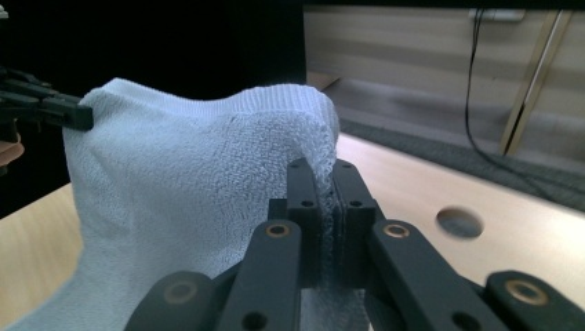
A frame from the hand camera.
1. How far is the spot at (438,139) from me, looking through this camera? I need it in meters.
approximately 1.54 meters
2. Tell me the distance from the camera to the spot at (327,22). I need it in meters.
approximately 1.54 meters
3. What depth does the camera see the spot at (95,186) at? I need it in meters.
approximately 0.26 meters
4. Give me the direct distance from the spot at (400,69) to the spot at (327,22). I need it in meters.
approximately 0.45 meters
5. Checking: how far is the spot at (529,84) from my camera right now? I need it in meters.
approximately 1.15 meters
6. Give me the range from the camera to the spot at (400,69). I need it in meters.
approximately 1.45 meters
7. Is the spot at (443,25) out past 3 meters from the camera?
nope
8. Quick one: depth of the spot at (522,24)? I need it in meters.
approximately 1.06 meters
